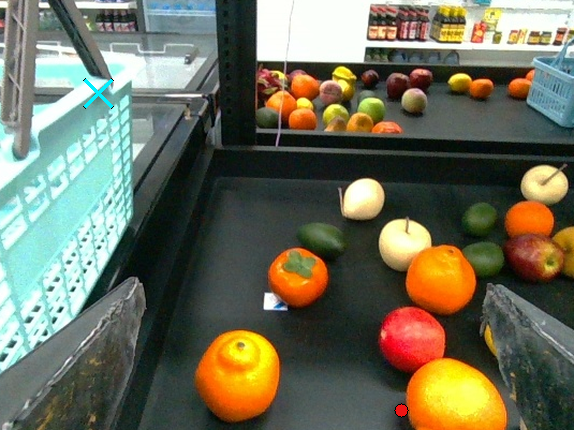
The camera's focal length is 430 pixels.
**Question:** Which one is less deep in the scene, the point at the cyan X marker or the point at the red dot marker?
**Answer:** point at the cyan X marker

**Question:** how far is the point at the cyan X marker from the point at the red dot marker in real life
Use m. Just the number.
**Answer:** 0.458

